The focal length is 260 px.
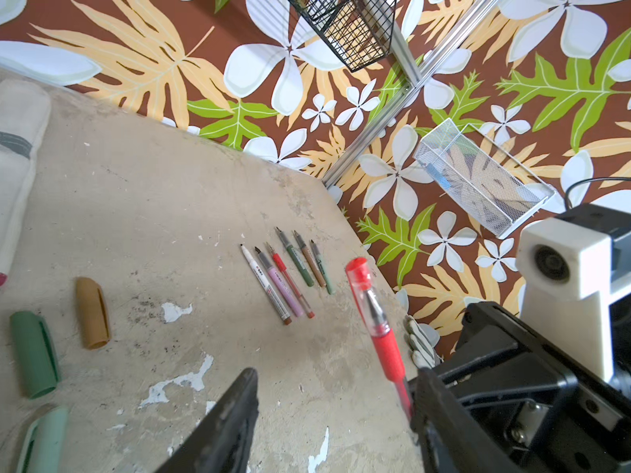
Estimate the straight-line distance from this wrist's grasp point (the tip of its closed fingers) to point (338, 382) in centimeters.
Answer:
31.2

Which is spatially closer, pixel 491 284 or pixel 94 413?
pixel 94 413

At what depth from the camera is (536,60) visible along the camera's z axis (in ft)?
1.884

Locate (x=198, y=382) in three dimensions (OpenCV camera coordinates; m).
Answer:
(-0.108, 0.128, 0.260)

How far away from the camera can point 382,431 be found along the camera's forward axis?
1.225 feet

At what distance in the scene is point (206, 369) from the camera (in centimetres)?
27.3

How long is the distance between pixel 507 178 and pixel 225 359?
2.235 feet

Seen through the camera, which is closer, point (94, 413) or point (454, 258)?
point (94, 413)

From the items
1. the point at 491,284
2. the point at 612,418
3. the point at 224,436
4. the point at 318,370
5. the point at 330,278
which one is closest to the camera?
the point at 224,436

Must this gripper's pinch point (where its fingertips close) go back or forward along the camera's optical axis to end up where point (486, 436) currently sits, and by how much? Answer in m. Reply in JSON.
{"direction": "back", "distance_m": 0.032}

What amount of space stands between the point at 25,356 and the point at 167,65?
0.418 metres

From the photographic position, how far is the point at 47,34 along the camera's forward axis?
14.21 inches

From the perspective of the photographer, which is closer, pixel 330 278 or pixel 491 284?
pixel 330 278

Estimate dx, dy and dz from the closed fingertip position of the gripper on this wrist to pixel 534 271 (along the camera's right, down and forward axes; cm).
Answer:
(11.2, -3.2, 4.0)

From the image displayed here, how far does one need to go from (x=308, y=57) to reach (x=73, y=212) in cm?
47.2

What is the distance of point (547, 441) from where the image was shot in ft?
0.462

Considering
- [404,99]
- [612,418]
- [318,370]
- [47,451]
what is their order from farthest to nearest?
1. [404,99]
2. [318,370]
3. [47,451]
4. [612,418]

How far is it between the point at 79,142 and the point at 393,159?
695 millimetres

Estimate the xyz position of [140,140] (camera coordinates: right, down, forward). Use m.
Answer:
(-0.254, -0.131, 0.411)

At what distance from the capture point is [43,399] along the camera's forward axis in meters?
0.195

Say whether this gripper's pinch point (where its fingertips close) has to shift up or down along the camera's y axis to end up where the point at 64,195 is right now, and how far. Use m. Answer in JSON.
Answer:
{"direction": "up", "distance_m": 0.088}

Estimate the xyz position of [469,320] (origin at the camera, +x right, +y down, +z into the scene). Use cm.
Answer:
(11.5, 5.9, 18.9)

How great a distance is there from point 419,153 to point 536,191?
0.273 m

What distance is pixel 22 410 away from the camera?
18.7cm

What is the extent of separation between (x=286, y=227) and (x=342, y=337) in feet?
0.731

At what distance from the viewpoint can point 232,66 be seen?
0.492 metres

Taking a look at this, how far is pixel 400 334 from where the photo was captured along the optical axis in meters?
0.576
